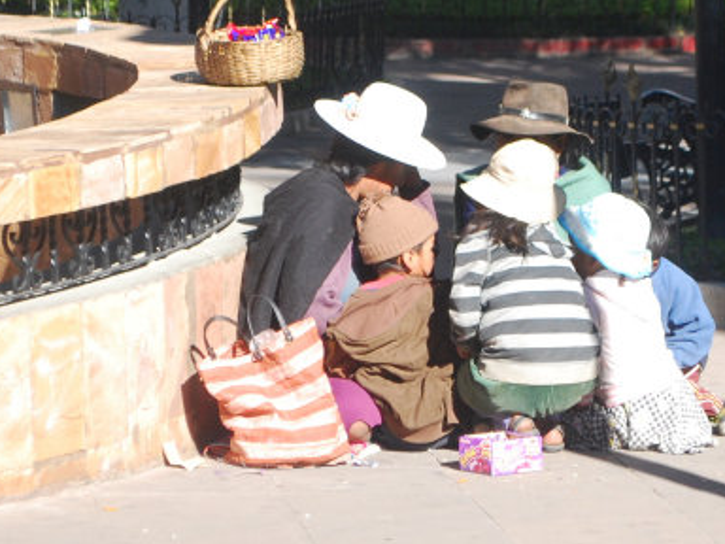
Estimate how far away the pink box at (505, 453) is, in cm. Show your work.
Endpoints: (458, 453), (543, 453)
Physical size ≈ 28.5 cm
Apparent size = 543 − 458 = 85 px
Focal length ≈ 3230 px
Depth = focal length × physical size ÷ apparent size = 3230 × 28.5 ÷ 85 = 1083.0 cm
